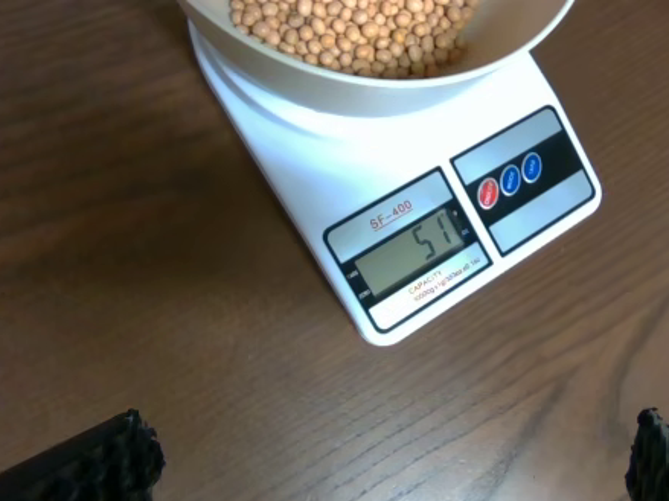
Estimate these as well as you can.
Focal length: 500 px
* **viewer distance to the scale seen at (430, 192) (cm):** 24
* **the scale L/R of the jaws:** right
